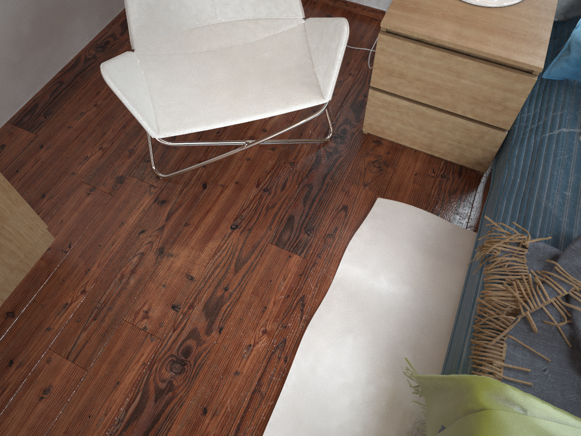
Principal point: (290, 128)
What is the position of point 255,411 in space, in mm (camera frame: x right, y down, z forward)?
(-87, 708, 1238)

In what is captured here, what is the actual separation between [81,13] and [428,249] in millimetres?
1578

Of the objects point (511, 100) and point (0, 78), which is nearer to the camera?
point (511, 100)

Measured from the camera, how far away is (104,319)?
138cm

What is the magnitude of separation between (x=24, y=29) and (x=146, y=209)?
79cm

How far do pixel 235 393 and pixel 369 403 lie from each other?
339 mm

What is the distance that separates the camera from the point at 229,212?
158 centimetres

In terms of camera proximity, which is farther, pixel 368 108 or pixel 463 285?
pixel 368 108

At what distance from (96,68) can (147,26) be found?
1.64ft

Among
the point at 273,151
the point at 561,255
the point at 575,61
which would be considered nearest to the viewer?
the point at 561,255

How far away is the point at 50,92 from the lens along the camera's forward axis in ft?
6.26

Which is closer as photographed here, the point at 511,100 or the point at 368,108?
the point at 511,100

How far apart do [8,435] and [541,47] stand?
65.1 inches

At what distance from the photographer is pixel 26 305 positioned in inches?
55.4

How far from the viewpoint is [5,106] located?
1791 mm

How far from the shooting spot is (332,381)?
1.26 metres

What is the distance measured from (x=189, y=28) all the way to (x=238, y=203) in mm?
619

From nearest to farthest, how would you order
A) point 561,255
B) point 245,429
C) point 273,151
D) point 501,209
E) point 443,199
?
point 561,255 → point 245,429 → point 501,209 → point 443,199 → point 273,151

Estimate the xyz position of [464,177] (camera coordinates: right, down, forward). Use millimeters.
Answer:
(579, 166, 1648)

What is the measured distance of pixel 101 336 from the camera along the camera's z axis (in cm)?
135

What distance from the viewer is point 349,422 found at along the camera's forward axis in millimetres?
1211

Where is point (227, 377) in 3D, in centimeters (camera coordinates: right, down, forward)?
(-16, 65, 129)

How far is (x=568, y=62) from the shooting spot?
147 cm
